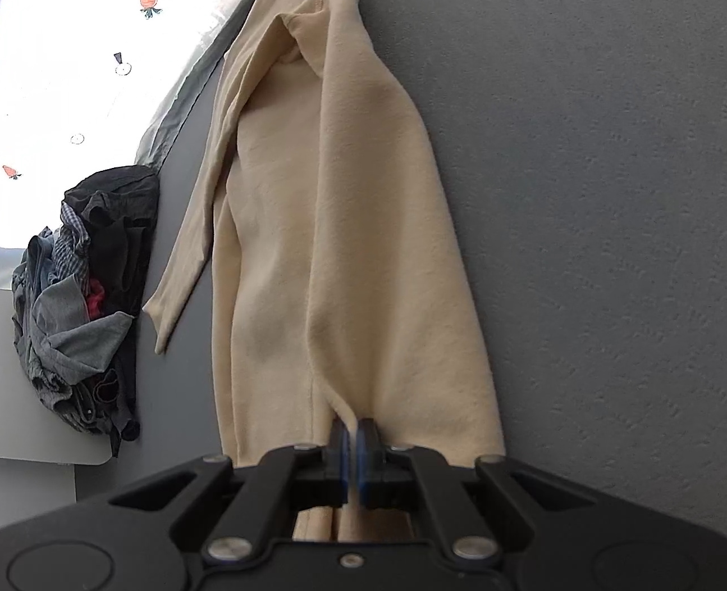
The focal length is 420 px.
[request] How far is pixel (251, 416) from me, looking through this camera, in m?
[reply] Approximately 0.224m.
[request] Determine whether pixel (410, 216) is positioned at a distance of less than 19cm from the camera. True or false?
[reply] true
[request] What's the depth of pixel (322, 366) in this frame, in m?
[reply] 0.139m, roughly.
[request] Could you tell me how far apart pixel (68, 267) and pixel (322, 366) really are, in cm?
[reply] About 64.5cm.
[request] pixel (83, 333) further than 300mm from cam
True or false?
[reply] true
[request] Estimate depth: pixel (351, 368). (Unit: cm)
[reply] 13.9cm, roughly.
